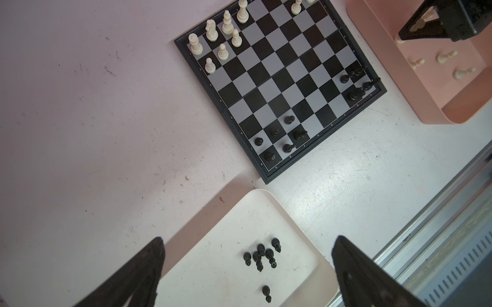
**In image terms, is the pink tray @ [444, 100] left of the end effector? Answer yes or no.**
no

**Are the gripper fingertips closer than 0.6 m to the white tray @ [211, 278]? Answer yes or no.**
yes

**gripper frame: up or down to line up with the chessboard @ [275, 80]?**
up

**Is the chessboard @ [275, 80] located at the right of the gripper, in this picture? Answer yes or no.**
yes

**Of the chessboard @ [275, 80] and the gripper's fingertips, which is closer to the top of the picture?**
the chessboard @ [275, 80]

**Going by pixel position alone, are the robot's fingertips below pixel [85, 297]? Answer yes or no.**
no

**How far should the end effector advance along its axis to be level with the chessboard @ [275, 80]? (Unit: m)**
0.228 m

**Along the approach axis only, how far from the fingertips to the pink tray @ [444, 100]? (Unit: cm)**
25.4 cm

